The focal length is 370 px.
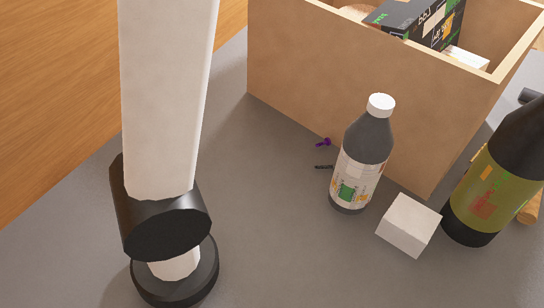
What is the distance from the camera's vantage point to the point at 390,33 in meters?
0.47

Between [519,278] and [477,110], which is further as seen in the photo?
[519,278]

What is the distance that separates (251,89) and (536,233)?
1.694 ft

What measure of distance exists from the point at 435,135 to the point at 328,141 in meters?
0.18

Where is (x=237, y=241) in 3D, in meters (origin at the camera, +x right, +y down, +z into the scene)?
(-0.047, 0.119, 0.507)

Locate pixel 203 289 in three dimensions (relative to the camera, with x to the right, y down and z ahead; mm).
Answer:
(-79, 157, 433)

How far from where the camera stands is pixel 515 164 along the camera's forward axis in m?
0.41

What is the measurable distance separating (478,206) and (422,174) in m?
0.10

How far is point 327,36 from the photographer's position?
53.1 centimetres

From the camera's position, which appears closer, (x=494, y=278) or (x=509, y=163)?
(x=509, y=163)

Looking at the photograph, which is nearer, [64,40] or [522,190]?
[522,190]

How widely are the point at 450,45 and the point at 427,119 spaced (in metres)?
0.19

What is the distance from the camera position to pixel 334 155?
24.68 inches

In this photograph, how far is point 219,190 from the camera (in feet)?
1.85

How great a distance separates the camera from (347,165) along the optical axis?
0.48m

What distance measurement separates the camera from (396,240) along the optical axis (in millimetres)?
508

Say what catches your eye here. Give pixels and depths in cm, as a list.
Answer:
- block (408,225): 49.1 cm
- bottle (362,156): 45.7 cm

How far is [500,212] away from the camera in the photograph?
1.507 feet
